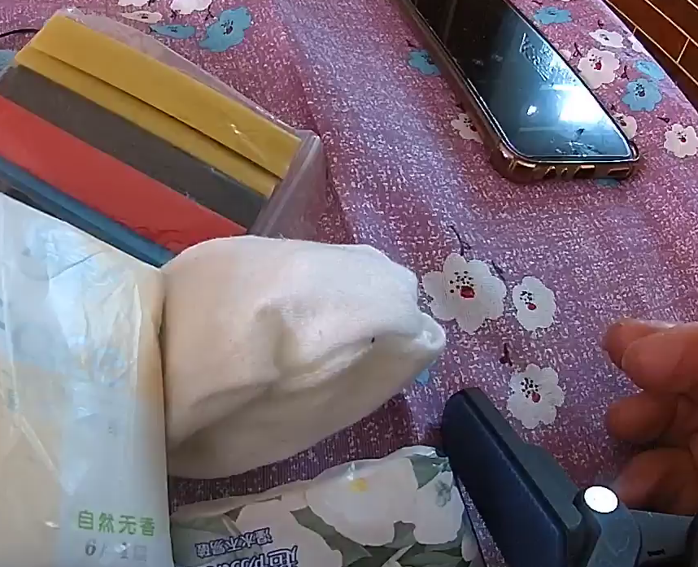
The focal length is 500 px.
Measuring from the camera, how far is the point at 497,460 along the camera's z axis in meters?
0.093

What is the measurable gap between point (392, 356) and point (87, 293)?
0.053 m

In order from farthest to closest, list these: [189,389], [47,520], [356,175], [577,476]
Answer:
[356,175] > [577,476] > [189,389] > [47,520]

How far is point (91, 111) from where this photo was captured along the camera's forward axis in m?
0.106

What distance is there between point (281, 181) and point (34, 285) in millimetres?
75

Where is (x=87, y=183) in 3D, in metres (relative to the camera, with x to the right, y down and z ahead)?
(-0.061, -0.024, 0.105)

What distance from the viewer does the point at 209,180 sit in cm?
11.9

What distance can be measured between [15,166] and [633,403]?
0.172 meters

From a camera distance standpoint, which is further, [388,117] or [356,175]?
[388,117]

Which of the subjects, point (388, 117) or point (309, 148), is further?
point (388, 117)

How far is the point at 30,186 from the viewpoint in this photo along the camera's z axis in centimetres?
10.1

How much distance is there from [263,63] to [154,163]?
0.292 ft

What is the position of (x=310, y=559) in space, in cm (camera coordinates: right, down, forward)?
(-0.4, 4.6, 7.4)

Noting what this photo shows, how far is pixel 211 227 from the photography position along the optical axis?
0.118m

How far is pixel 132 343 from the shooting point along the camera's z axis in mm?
78

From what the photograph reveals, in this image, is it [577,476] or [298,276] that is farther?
[577,476]

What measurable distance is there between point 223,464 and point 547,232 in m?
0.129

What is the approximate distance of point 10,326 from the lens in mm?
63

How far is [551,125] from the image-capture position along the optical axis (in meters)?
0.184

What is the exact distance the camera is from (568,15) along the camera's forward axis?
0.234 metres

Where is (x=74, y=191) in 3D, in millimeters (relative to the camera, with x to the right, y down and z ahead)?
(-64, -22, 104)

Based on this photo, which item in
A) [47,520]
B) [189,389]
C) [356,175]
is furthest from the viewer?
[356,175]
